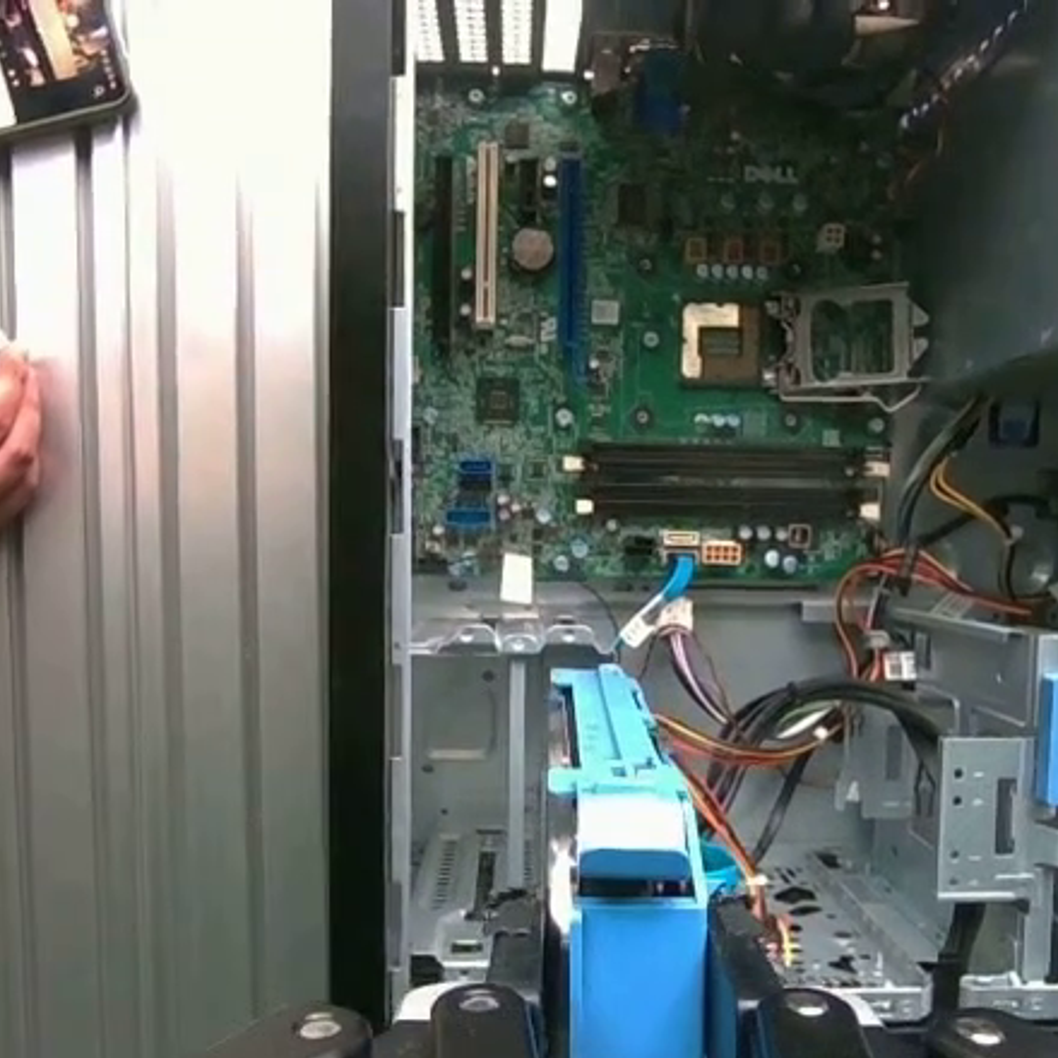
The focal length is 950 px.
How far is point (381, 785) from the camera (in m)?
0.325
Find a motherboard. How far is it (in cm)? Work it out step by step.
Position in the image: (667, 347)
Endpoints: (662, 573), (670, 61)
Size in pixels = sqrt((670 - 662)^2 + (573 - 61)^2) = 512 px
Real size: about 24.7 cm
Distance from the camera = focal length * real size / size in pixels = 950 * 24.7 / 512 = 45.8 cm
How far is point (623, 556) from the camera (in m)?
0.484
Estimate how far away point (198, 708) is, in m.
0.494
